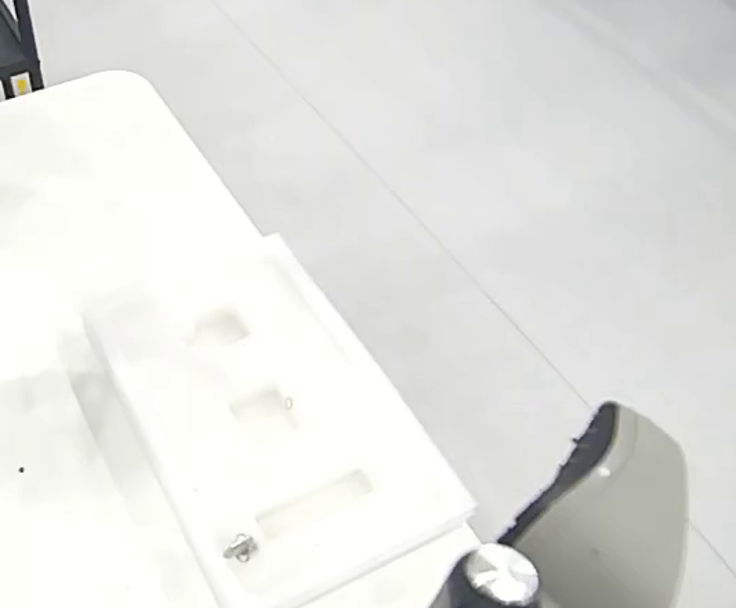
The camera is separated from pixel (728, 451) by 55.2 inches.
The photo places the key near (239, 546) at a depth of 18.3 inches.
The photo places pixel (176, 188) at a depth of 27.7 inches.
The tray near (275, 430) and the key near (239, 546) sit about 4.0 inches from each other.
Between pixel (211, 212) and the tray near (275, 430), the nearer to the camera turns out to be the tray near (275, 430).
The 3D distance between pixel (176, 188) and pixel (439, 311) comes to 33.4 inches.
